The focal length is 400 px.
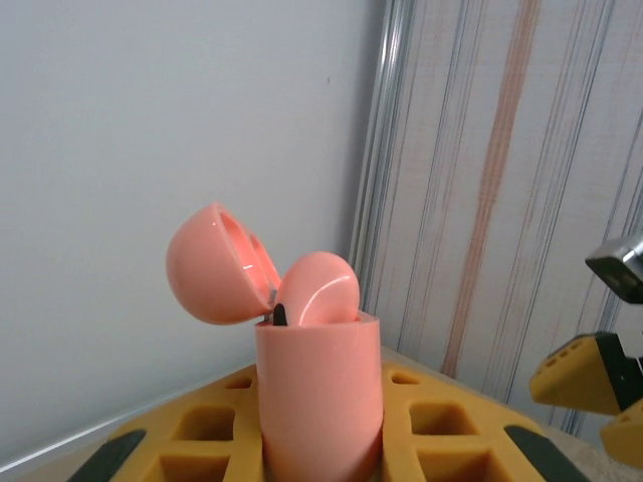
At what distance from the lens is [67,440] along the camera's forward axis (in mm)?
504

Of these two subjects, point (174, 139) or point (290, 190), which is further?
point (290, 190)

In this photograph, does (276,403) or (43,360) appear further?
(43,360)

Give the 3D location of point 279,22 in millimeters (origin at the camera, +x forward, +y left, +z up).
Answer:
(673, 66, 375)

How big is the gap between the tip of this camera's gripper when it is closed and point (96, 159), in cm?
53.0

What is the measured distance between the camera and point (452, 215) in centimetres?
78.8

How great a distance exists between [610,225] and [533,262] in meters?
0.129

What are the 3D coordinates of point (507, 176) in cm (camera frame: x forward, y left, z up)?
(71.2, -34.5, 11.7)

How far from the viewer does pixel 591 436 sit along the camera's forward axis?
67.0 centimetres

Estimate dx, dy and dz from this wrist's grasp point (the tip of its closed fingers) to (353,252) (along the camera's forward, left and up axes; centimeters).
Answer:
(83.7, -8.1, 0.7)

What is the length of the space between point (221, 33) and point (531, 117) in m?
0.534

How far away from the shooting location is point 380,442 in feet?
0.217

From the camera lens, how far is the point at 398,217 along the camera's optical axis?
0.870m

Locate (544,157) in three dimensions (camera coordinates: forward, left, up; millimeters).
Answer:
(672, -389, 144)

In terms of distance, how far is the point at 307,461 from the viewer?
6.0 centimetres

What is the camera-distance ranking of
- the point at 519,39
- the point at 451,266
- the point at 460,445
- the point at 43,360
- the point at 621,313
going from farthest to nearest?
the point at 451,266 → the point at 519,39 → the point at 621,313 → the point at 43,360 → the point at 460,445

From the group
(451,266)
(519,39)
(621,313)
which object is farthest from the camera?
(451,266)

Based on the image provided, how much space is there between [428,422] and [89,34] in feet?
1.872

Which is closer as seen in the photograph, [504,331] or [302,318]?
[302,318]

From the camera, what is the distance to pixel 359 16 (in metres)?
0.817

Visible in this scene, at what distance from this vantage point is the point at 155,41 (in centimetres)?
52.7

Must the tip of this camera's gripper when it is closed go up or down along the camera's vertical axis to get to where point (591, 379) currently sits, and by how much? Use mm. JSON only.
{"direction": "down", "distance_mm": 69}

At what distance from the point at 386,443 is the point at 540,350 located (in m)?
0.775

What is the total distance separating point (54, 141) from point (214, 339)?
43.0 centimetres

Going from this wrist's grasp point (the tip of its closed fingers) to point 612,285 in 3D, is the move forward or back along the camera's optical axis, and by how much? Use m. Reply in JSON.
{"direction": "forward", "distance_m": 0.176}

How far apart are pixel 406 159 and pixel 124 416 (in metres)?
0.694

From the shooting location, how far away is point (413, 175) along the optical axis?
0.835m
